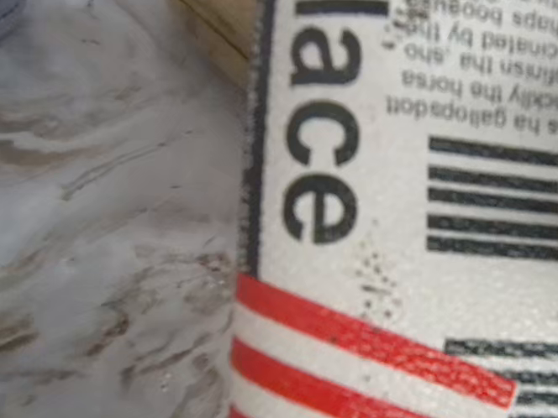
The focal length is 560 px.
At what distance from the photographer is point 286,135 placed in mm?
77

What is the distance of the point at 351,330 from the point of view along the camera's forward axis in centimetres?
6.9

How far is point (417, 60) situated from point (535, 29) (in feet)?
0.055

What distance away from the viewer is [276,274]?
0.074 metres

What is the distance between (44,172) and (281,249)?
0.172 meters

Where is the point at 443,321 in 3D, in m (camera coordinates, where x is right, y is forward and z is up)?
(0.020, 0.067, -0.013)

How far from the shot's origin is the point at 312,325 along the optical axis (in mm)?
71

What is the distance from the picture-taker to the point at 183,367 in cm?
20.6

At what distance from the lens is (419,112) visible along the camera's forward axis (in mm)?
72

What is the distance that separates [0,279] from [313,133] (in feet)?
0.529

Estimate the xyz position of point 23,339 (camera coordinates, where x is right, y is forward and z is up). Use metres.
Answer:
(-0.074, 0.200, -0.039)

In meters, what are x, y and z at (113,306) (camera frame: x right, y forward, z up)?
(-0.052, 0.211, -0.032)

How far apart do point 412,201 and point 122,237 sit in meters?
0.168

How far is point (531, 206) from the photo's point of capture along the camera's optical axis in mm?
68

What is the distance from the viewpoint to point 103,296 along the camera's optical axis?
21.2 cm

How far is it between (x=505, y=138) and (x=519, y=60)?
0.010 m

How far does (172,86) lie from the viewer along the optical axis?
259 millimetres

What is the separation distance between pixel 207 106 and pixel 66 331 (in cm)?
10.2
